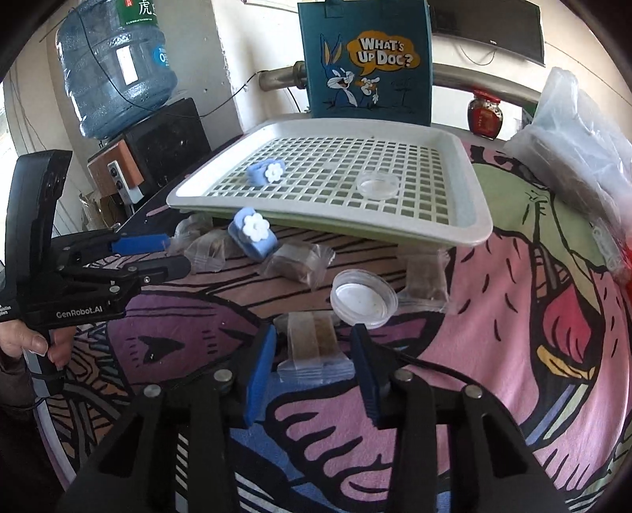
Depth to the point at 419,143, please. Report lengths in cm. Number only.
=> 28.8
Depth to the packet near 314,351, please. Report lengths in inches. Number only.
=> 4.4
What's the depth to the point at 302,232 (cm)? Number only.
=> 20.5
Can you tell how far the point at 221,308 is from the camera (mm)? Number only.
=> 162
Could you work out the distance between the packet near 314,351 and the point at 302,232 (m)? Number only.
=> 0.117
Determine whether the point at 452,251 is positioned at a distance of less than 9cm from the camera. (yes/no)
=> No
